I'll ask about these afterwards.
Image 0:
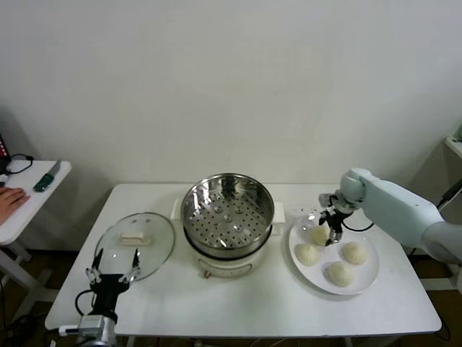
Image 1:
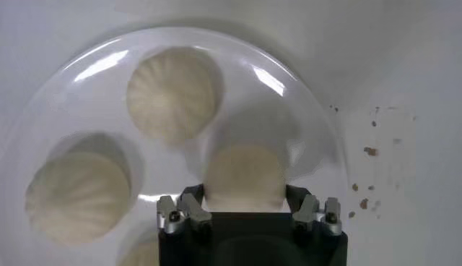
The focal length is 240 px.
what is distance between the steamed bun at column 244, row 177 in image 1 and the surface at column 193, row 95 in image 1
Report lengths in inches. Roughly 3.6 inches.
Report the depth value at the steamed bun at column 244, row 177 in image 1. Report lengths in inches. Roughly 8.7 inches.
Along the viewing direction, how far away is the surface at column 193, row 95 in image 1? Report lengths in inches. Roughly 8.6 inches.
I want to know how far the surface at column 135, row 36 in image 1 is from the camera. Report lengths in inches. Roughly 8.3 inches.
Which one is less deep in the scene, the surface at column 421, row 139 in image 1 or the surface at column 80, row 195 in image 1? The surface at column 80, row 195 in image 1.
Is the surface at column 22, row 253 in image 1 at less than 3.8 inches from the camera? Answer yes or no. No.
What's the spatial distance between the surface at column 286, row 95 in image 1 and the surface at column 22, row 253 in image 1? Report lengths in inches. Roughly 11.4 inches.
